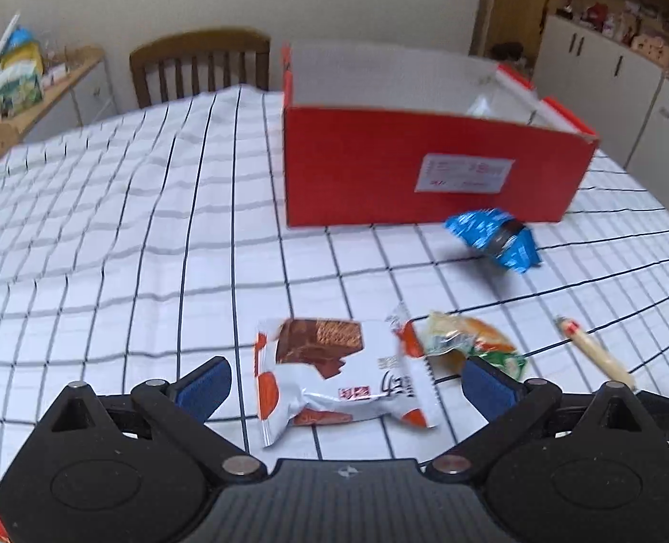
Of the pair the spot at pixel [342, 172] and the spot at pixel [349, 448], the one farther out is the spot at pixel [342, 172].
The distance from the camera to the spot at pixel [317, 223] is 0.282 m.
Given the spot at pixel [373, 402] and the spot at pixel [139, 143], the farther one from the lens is the spot at pixel [139, 143].
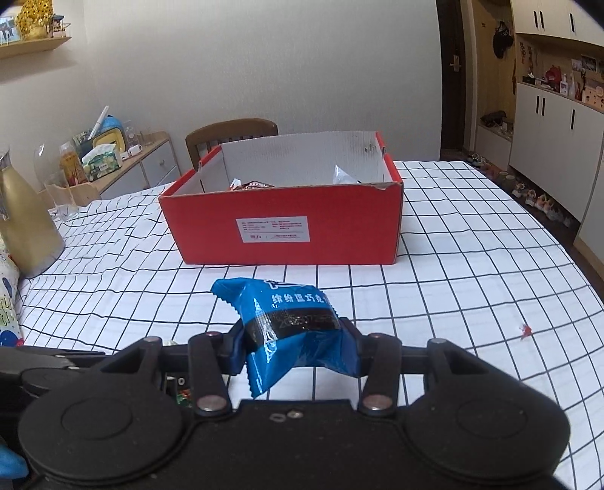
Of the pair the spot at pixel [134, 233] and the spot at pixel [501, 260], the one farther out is the spot at pixel [134, 233].
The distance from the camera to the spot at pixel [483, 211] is 0.378 m.
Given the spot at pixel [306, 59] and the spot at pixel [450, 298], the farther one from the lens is the spot at pixel [306, 59].
